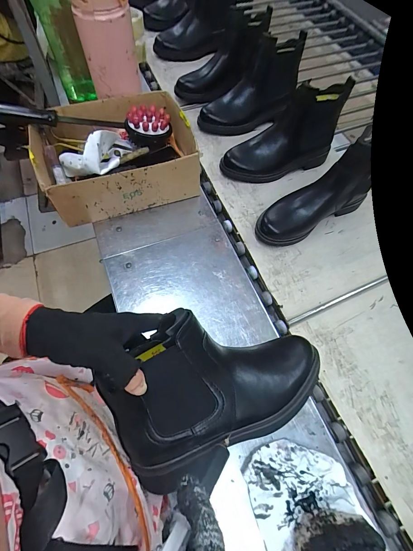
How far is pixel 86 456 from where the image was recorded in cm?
27.8

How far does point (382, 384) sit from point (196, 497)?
37.3cm

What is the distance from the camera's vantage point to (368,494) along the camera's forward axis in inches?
15.65

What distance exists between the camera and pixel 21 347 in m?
0.27

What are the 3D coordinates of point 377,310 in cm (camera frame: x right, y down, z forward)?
(31.4, 6.4, 52.0)

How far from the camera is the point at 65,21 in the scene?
1.724ft

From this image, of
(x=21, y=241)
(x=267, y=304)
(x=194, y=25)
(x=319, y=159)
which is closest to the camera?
(x=267, y=304)

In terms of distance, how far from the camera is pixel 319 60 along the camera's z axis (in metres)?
0.90

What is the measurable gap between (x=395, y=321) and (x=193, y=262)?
14.84 inches

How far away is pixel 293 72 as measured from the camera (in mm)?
655

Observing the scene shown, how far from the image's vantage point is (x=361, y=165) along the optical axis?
0.48 metres

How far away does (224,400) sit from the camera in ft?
1.05

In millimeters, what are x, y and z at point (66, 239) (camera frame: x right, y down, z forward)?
(-672, -171, 1362)

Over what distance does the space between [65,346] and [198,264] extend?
0.29 metres

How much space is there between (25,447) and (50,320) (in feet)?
0.35

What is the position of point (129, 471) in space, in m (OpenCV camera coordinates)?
(-0.084, 0.215, 0.310)

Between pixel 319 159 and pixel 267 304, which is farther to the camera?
pixel 319 159

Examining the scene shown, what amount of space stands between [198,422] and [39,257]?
52.07 inches

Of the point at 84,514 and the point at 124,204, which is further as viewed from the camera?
the point at 124,204

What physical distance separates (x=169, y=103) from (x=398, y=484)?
738 millimetres

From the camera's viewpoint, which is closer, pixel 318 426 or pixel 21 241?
pixel 318 426

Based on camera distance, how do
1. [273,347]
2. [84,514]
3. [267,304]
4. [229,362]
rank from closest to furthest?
[84,514] < [229,362] < [273,347] < [267,304]

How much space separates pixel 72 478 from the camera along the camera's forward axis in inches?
9.74
